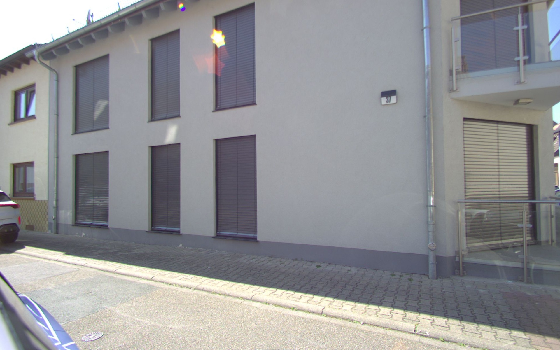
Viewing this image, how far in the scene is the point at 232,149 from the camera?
6.68 meters

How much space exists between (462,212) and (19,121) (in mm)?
14575

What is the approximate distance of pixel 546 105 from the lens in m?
5.39

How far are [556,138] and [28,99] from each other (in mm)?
16838

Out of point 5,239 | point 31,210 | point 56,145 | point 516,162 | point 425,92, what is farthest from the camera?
point 31,210

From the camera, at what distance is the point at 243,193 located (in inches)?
255

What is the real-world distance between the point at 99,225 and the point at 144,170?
279cm

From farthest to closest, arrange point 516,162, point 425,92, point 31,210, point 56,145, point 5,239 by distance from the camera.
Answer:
point 31,210, point 56,145, point 5,239, point 516,162, point 425,92

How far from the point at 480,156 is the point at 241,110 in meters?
4.62

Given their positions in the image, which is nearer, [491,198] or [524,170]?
[491,198]

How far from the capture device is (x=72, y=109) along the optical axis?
9.52 meters

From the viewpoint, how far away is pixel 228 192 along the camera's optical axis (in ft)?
21.9

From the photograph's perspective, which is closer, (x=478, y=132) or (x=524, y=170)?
(x=478, y=132)

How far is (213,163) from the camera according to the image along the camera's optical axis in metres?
6.80

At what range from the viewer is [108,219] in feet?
28.0

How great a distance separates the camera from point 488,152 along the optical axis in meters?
5.09

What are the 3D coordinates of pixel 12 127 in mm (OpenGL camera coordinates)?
(-10452, 1778, -11559)

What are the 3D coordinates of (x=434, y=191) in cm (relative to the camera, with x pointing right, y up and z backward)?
(250, -27, -460)

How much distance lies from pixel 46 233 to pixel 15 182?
135 inches

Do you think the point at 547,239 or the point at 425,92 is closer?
the point at 425,92

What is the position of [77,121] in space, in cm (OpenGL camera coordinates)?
(-651, 167, -955)

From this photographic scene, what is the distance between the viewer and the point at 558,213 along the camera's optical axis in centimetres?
535

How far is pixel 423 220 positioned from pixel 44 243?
30.9 ft
